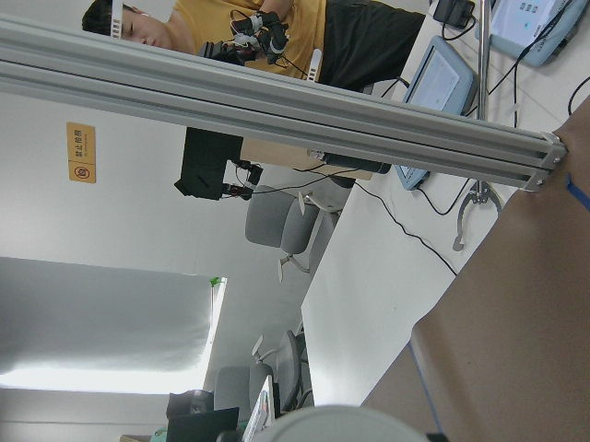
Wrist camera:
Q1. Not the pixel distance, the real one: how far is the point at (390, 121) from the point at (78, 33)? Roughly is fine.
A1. 12 inches

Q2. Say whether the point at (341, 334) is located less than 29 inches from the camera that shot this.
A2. No

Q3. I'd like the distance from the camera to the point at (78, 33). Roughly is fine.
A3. 14 inches

